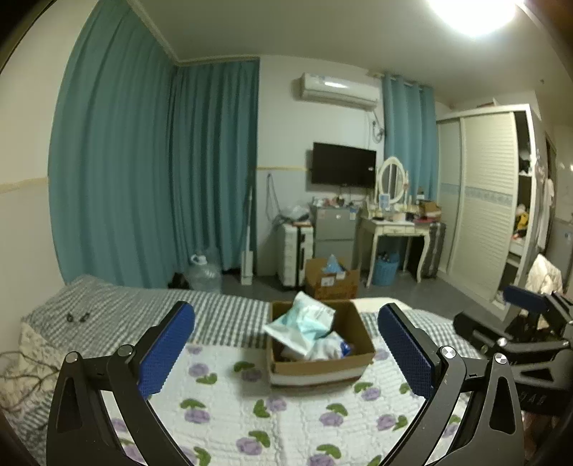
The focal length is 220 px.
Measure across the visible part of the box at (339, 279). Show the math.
True size: about 47.5 cm
Edges: (305, 279), (359, 279)
Size in pixels = 359 - 305 = 54 px
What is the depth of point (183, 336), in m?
0.09
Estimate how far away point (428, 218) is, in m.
2.03
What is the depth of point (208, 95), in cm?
186.8
